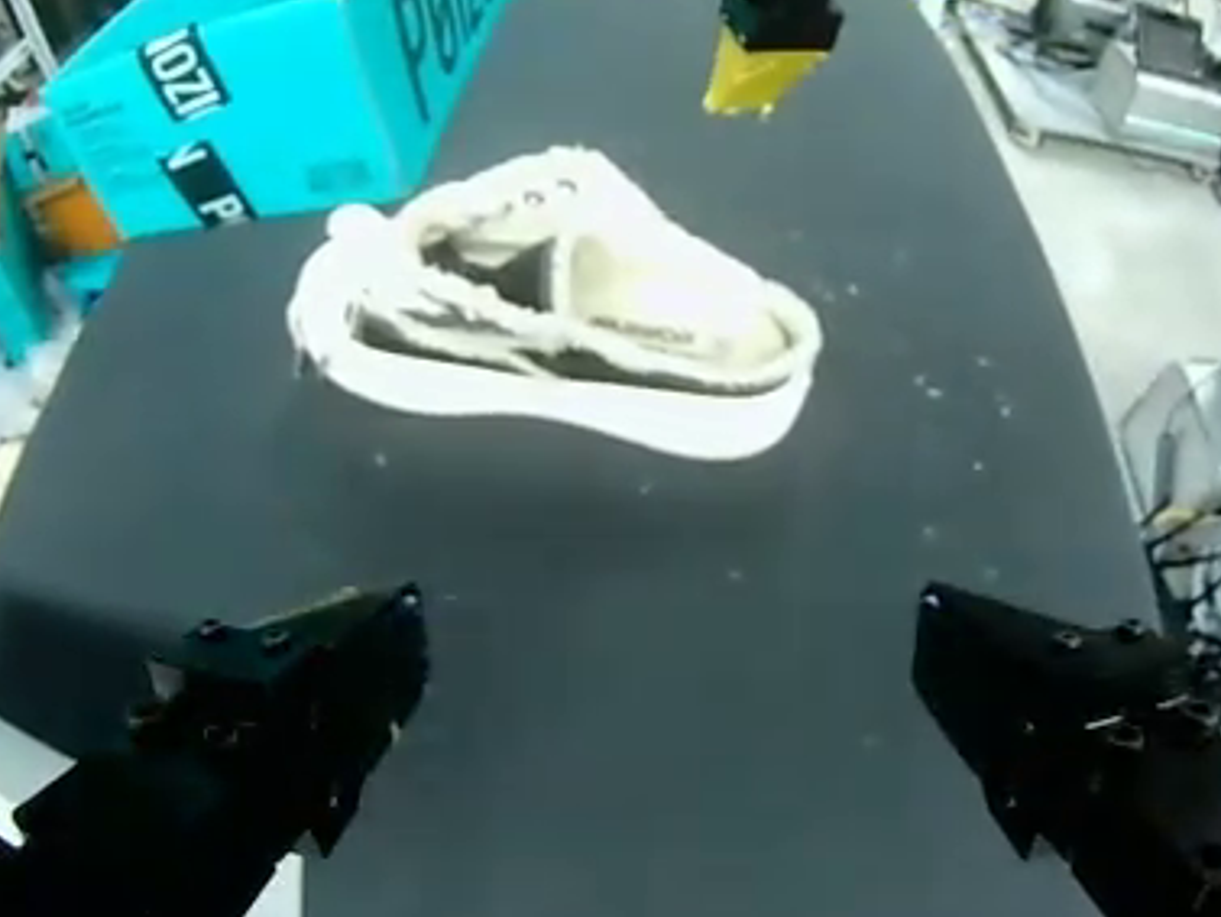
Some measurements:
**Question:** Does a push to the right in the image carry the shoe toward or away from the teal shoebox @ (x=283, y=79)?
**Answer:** Away from

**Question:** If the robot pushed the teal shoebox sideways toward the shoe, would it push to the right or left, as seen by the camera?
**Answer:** Right

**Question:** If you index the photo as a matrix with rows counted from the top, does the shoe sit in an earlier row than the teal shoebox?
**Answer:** No

